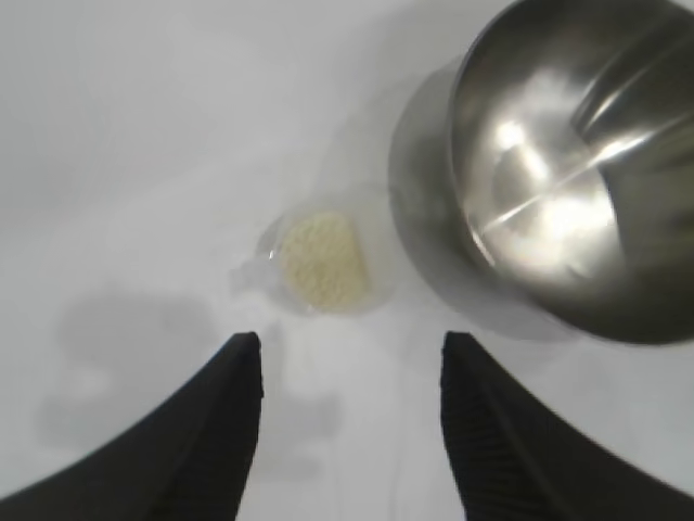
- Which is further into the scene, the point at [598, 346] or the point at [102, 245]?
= point at [598, 346]
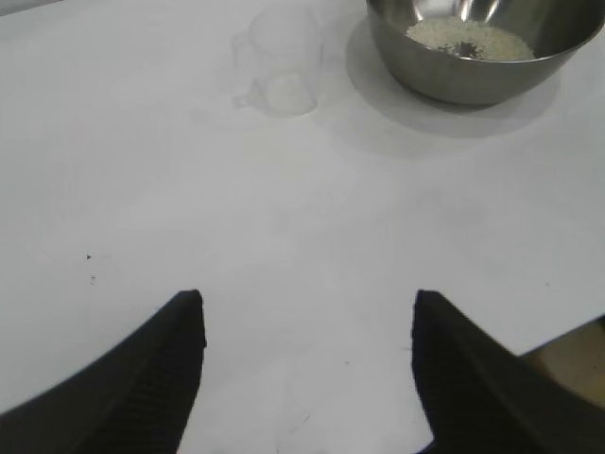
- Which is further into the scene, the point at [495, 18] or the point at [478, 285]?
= point at [495, 18]
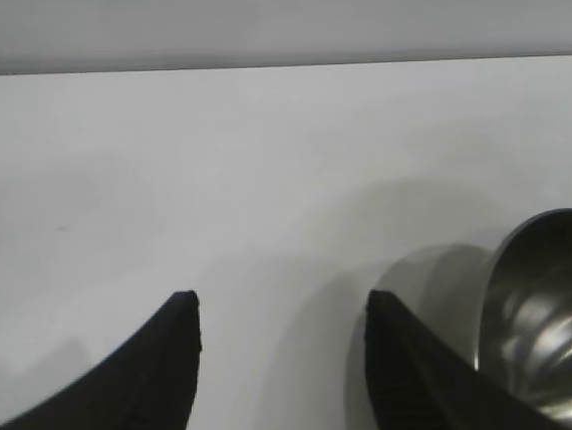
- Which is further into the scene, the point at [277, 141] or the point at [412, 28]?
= point at [412, 28]
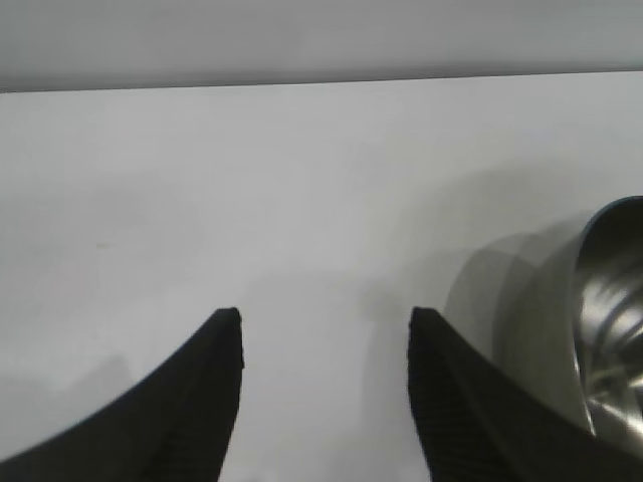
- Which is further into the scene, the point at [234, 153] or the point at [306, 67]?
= point at [306, 67]
